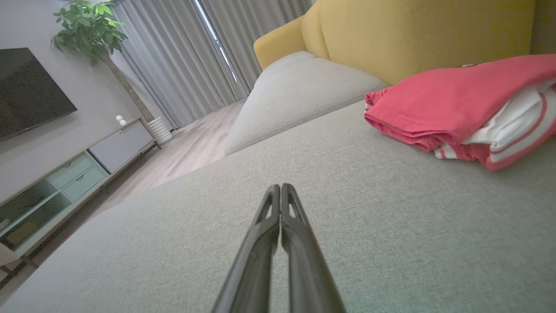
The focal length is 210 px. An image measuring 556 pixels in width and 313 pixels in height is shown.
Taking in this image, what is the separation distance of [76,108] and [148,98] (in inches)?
54.13

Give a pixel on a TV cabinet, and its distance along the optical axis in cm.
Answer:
(65, 178), 173.0 cm

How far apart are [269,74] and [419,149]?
1.49 m

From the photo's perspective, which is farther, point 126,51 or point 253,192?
point 126,51

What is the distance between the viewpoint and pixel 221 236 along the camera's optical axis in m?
0.25

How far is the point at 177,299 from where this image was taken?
21.0 cm

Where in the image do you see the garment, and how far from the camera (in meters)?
[460,99], 0.199 meters

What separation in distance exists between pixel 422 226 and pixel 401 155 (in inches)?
3.74

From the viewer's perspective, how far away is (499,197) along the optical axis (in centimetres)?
16.1

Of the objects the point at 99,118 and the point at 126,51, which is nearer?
the point at 99,118

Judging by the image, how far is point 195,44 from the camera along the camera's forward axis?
3232 millimetres

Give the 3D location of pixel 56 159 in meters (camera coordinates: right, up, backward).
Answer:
(-2.138, 0.137, -1.967)

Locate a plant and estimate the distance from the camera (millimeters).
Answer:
(88, 26), 2335 millimeters

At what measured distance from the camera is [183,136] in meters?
3.00

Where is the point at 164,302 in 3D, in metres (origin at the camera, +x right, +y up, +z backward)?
(-0.116, -0.132, -0.213)

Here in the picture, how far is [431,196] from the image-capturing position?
0.607 ft

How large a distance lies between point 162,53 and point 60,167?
7.944ft

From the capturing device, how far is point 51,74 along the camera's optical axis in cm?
215.6

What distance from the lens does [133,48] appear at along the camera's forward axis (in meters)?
3.26

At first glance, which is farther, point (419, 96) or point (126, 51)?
point (126, 51)
